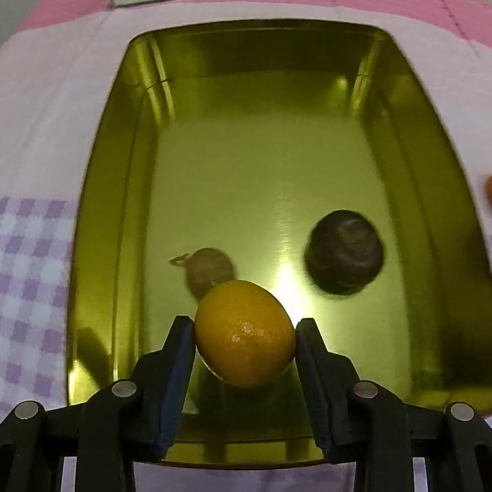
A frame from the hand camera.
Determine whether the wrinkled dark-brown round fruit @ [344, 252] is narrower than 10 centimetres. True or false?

True

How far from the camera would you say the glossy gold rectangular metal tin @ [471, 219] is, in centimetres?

12.4

